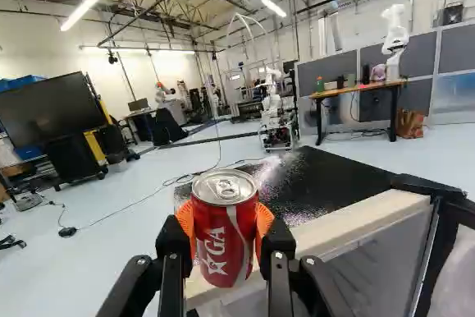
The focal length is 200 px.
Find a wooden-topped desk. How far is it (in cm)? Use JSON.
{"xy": [355, 90], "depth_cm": 243.1}
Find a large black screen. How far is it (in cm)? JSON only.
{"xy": [46, 116], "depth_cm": 301.0}
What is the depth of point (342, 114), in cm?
315.0
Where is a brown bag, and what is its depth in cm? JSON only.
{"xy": [409, 124], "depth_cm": 237.4}
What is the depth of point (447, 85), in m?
2.394
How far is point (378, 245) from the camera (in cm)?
45.2
